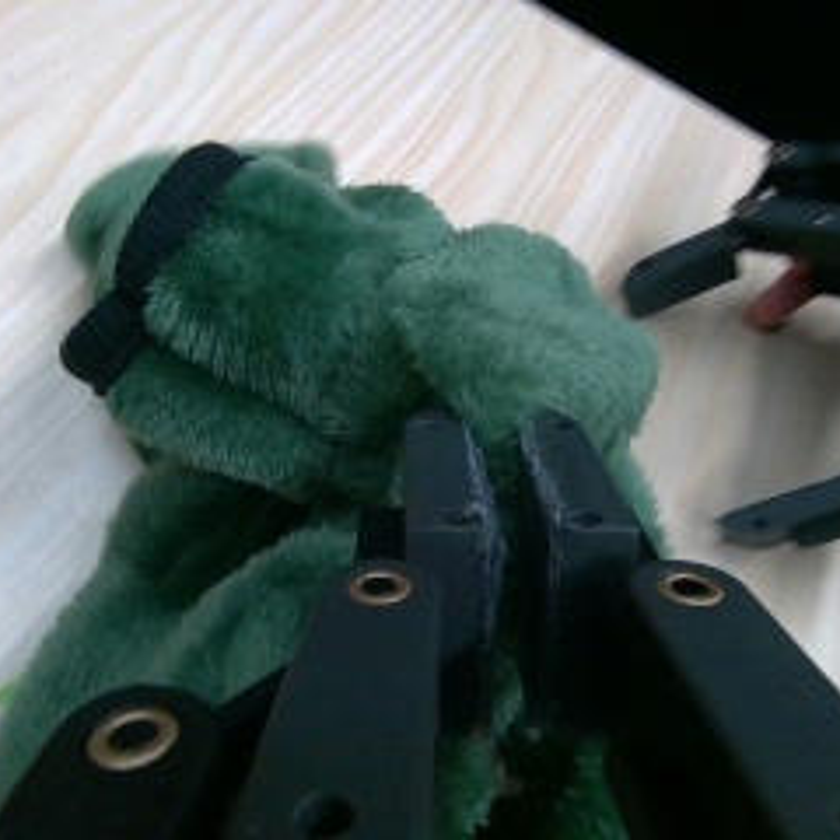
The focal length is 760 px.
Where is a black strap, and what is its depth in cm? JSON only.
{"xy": [148, 264], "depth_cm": 14.8}
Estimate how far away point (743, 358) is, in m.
0.280
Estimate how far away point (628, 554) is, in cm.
8.0
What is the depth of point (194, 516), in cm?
16.7
